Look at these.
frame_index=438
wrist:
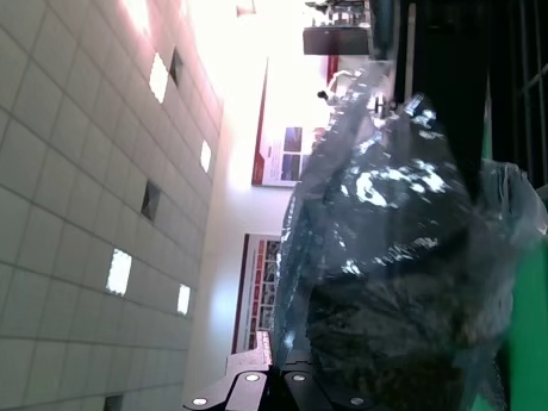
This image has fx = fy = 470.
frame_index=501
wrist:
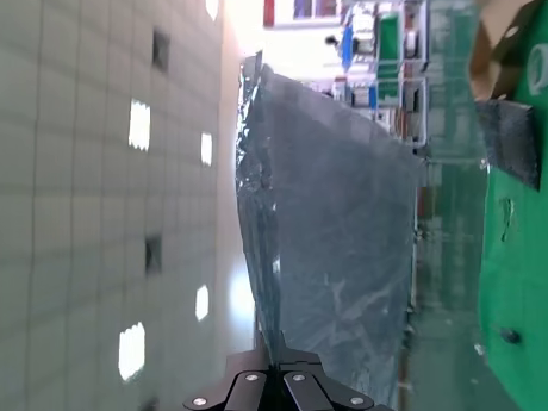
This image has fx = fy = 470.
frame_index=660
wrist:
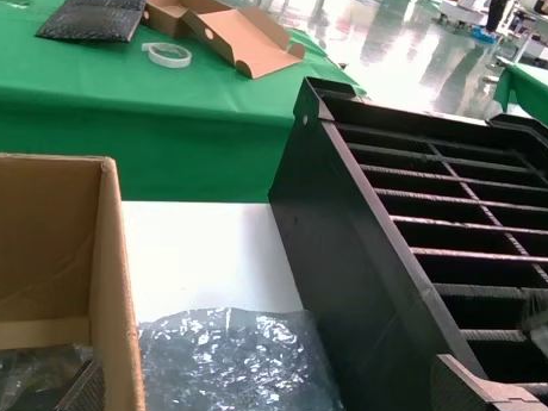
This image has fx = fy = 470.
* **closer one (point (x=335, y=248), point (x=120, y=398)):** point (x=120, y=398)
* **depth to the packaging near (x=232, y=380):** 0.37 m
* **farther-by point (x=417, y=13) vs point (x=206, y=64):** 5.47 m
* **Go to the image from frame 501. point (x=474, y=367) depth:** 4.34 m
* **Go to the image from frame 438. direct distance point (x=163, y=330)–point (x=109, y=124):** 3.42 m
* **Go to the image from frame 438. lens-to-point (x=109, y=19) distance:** 5.17 m
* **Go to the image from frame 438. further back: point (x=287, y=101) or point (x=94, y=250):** point (x=287, y=101)
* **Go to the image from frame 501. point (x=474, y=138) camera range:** 4.41 m
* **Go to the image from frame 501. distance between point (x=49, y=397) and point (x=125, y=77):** 3.44 m
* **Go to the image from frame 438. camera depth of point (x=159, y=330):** 6.99 m
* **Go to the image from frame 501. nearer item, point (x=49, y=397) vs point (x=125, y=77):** point (x=49, y=397)
